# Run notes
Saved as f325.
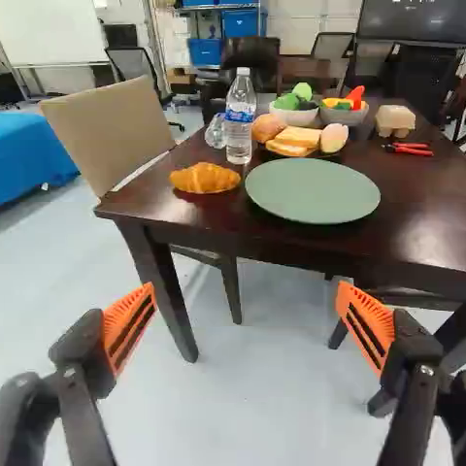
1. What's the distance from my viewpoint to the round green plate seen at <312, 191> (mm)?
459
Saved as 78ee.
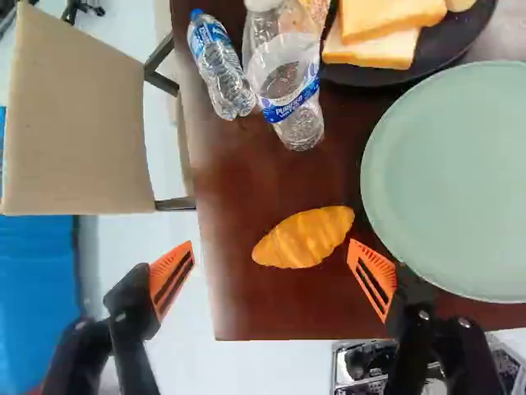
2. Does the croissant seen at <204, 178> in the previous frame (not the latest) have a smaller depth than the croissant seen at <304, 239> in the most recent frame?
Nope
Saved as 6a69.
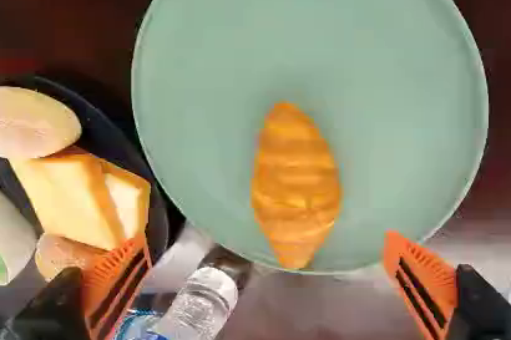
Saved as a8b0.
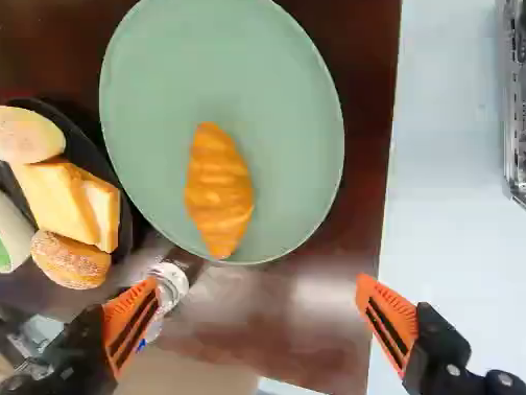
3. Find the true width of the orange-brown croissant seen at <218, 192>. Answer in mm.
66
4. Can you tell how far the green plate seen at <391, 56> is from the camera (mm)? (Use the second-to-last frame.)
176
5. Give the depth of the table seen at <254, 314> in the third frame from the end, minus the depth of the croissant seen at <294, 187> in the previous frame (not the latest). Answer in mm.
82
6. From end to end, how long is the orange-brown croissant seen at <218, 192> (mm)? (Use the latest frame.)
138
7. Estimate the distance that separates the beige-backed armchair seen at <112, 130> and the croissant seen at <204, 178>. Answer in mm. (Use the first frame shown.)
506
